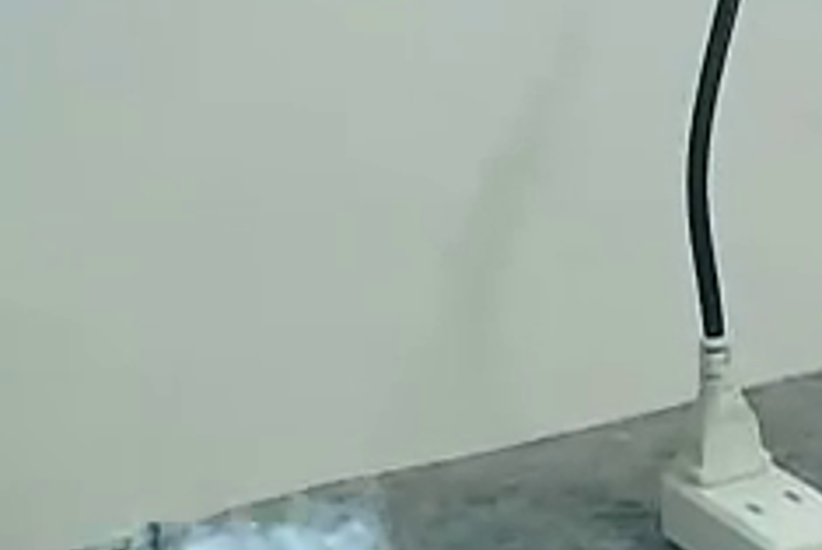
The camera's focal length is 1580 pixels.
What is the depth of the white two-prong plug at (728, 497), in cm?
44.1
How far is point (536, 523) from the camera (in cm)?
47.9
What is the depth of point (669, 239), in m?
0.529
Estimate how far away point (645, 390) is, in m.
0.545
